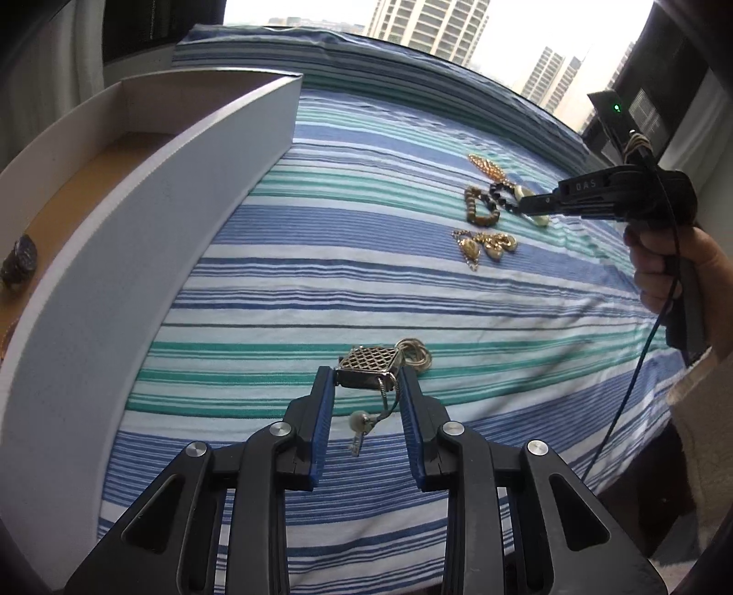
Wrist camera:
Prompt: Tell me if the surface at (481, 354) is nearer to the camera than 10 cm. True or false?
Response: False

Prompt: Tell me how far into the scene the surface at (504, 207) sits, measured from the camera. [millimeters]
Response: 365 mm

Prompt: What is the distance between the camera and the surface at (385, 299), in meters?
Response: 0.220 m

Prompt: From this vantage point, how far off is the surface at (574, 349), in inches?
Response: 9.7 in

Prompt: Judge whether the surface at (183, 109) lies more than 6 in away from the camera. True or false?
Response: True

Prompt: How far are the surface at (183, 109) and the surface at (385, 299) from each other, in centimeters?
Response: 35.8 cm

